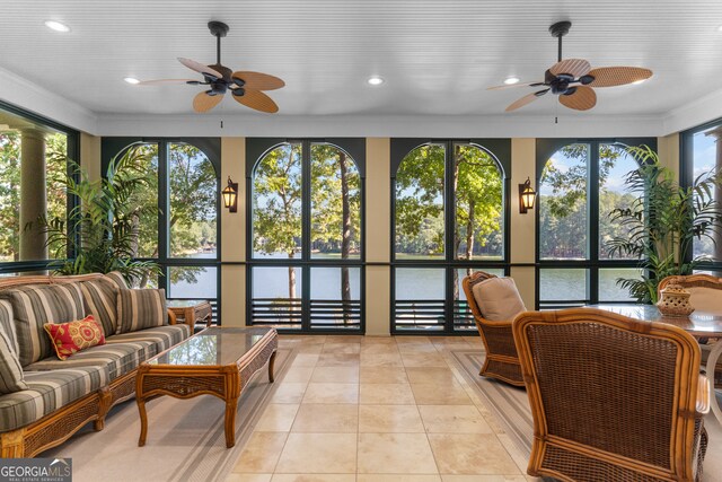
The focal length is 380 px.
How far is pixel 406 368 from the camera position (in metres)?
3.97

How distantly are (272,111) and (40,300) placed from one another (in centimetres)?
239

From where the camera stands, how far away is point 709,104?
446 cm

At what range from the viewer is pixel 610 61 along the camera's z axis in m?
3.61

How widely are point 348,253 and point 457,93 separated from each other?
253 cm

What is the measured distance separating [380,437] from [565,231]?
421cm

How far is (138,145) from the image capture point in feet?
17.8

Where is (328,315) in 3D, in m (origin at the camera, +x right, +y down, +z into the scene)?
(-0.46, 1.06, 5.45)

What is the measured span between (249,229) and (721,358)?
5253 millimetres

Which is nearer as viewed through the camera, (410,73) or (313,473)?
(313,473)

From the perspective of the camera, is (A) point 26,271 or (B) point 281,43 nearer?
(B) point 281,43

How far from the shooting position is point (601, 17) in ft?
9.39

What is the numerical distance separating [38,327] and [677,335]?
150 inches

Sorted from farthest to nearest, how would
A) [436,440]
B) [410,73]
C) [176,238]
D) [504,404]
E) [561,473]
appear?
[176,238]
[410,73]
[504,404]
[436,440]
[561,473]

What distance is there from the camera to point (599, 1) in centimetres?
268

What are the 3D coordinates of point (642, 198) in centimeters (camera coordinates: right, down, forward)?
(376, -57, 509)

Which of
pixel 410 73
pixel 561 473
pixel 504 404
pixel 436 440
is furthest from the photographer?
pixel 410 73

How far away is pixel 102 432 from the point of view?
2.62 meters

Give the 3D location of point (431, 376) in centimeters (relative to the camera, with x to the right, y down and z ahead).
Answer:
(69, 133, 374)

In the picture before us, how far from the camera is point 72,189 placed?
439 centimetres

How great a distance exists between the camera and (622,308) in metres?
3.19

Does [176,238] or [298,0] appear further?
[176,238]

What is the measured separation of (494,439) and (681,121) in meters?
4.89
